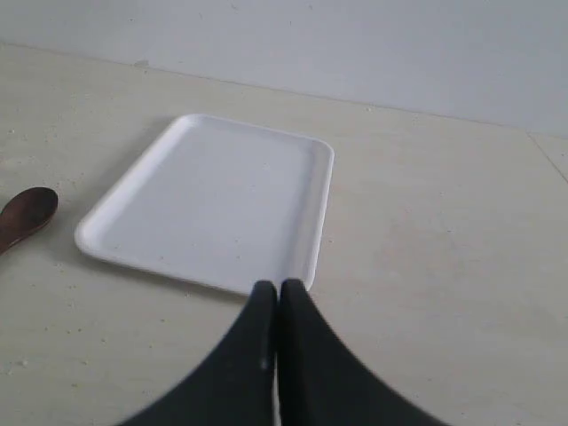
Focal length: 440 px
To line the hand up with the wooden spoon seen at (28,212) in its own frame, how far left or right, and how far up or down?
Left by 20.8 centimetres; down by 7.1 centimetres.
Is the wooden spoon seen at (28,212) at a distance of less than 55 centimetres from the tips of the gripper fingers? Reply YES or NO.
YES.
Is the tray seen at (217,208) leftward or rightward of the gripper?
Left.
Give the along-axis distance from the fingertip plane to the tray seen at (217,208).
28.5 centimetres.
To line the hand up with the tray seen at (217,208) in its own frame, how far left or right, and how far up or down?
Left by 5.7 centimetres; down by 8.6 centimetres.
